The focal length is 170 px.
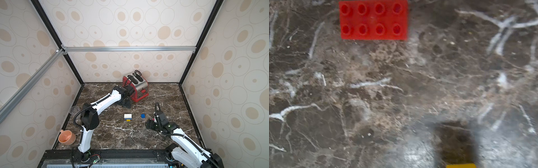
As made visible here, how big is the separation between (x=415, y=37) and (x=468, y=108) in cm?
8.9

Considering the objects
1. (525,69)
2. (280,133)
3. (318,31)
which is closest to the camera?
(525,69)

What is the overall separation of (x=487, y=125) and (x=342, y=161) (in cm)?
18.1

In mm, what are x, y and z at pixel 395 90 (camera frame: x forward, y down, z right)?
(191, 7, -9)

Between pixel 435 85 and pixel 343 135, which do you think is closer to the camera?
pixel 435 85

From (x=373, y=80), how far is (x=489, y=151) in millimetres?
148

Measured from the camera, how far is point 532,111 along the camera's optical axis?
17.6 centimetres

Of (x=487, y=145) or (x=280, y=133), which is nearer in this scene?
(x=487, y=145)

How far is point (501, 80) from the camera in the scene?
17.5cm

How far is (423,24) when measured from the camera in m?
0.175

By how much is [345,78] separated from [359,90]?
0.020 m

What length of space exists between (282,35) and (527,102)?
271 millimetres

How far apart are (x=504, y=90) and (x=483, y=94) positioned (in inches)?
0.79

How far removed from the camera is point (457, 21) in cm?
17.1

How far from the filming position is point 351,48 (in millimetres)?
189

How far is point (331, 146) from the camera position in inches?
8.47

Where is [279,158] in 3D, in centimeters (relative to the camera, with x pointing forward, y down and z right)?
(23.0, 9.8, -17.4)

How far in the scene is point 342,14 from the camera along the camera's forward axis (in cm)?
16.4

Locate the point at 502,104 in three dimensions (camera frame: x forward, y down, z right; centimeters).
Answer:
(17.9, 2.0, 10.1)

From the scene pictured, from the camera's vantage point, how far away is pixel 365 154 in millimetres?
211

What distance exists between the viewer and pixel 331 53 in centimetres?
19.3

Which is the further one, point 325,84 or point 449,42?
point 325,84

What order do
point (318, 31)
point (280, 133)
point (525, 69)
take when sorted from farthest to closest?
point (280, 133) > point (318, 31) > point (525, 69)
